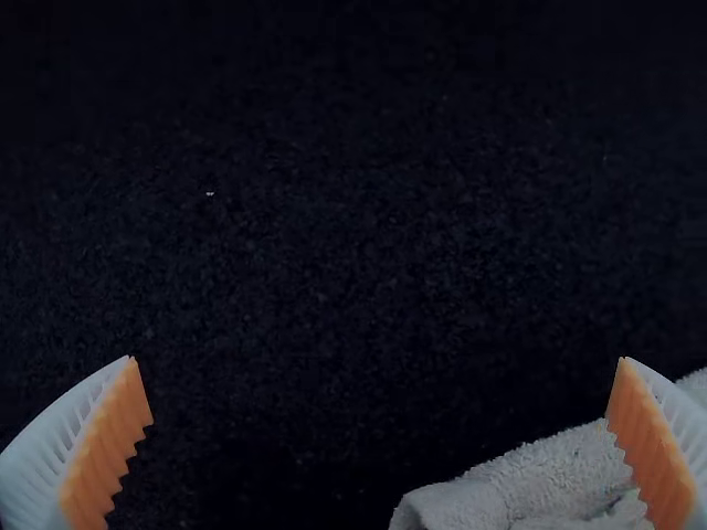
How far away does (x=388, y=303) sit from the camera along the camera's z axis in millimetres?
179

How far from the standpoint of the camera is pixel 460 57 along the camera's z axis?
21.4cm

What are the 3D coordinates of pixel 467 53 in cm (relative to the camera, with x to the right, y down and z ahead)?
(3.1, -8.4, 21.5)

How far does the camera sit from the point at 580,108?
0.701ft

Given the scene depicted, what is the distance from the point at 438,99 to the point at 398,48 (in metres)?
0.027

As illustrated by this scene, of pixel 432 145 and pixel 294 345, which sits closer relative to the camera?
pixel 294 345

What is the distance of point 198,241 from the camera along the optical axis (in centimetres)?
17.8

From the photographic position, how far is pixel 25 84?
7.48 inches

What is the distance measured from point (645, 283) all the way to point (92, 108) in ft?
0.675

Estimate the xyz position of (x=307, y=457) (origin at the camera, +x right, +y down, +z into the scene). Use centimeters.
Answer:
(-2.2, 5.0, 16.1)

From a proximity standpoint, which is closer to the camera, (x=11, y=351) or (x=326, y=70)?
(x=11, y=351)

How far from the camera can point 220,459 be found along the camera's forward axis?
0.516 ft

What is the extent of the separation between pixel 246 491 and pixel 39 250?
10.3 cm

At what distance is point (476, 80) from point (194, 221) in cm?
11.2

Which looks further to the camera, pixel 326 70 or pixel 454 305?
pixel 326 70

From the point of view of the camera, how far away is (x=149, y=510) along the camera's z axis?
14.9 centimetres

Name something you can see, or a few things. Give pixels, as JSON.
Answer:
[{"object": "towel", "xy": [541, 480]}]

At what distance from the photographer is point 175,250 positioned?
0.176 m
